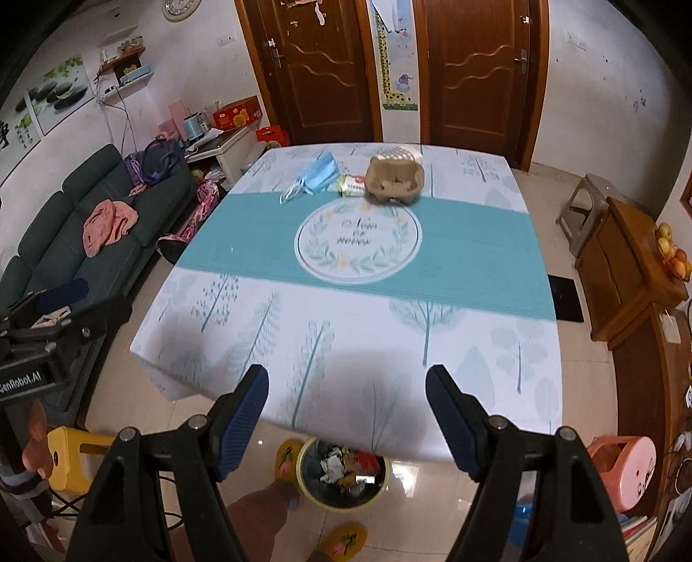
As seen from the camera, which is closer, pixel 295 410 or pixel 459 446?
pixel 459 446

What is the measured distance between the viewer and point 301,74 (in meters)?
1.541

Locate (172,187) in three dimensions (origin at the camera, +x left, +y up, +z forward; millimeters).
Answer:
(1197, 759, 1421)

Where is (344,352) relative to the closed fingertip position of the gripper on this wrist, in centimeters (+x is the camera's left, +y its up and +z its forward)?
(0.4, -2.8, 17.5)

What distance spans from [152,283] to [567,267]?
252.9 cm

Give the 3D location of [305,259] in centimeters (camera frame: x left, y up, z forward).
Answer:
(6.3, 5.8, 39.7)

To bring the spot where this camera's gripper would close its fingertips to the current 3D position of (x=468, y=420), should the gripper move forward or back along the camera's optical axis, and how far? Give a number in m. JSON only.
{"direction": "back", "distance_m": 0.054}

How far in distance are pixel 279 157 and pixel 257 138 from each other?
159.1 cm

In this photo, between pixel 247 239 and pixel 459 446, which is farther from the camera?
pixel 247 239

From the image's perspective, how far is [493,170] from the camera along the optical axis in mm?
482

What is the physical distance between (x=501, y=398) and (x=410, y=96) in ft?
6.404

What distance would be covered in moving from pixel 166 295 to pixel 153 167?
167.0 centimetres

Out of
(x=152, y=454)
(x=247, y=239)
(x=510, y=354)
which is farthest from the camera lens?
(x=247, y=239)

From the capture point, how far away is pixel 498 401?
0.787ft

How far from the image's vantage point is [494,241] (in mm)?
366

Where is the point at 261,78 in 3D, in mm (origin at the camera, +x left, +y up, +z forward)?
(662, 1693, 1442)

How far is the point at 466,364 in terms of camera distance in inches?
10.72

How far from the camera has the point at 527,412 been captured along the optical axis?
0.736ft

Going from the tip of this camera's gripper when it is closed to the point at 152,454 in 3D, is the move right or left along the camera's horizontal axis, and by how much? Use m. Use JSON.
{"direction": "left", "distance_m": 0.065}

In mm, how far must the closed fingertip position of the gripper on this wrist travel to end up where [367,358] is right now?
172

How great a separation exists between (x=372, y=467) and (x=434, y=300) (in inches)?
24.68

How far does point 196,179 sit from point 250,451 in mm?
2034

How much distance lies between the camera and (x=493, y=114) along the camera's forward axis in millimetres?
1463

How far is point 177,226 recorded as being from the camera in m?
1.603

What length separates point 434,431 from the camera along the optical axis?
9.36 inches

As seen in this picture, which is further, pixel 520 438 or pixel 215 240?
pixel 215 240

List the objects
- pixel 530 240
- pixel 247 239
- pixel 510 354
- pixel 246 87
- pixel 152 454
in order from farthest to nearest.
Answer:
pixel 246 87
pixel 247 239
pixel 530 240
pixel 510 354
pixel 152 454
